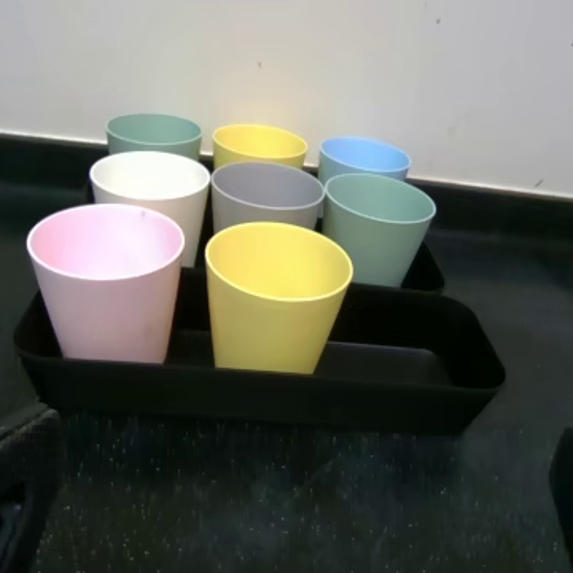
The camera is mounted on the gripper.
### Going by the photo, to move the yellow cup @ <279, 277> to where the black tray @ <398, 358> is, would you go right or left?
right

### Looking at the gripper camera image, is the pink cup @ <105, 247> wider than 0.09m?
No.

### The yellow cup @ <279, 277> is where the pink cup @ <105, 247> has to end up. Which way does it move, left or right?
right

### Work out the camera-relative left/right, up/down and forward/back move that takes the green cup @ <360, 193> to the spot where the yellow cup @ <279, 277> is. I need it in m. Positive means right and down and forward.
-0.062, 0.066, -0.088

### If someone slid the black tray @ <398, 358> over to the green cup @ <360, 193>, would it travel up or down in the frame?
up

### Estimate the width of the yellow cup @ <279, 277>: is it above 0.04m?
Yes.

### Judging by the image, which way, down or up, should the pink cup @ <105, 247> go to reach the black tray @ <398, 358>?
down

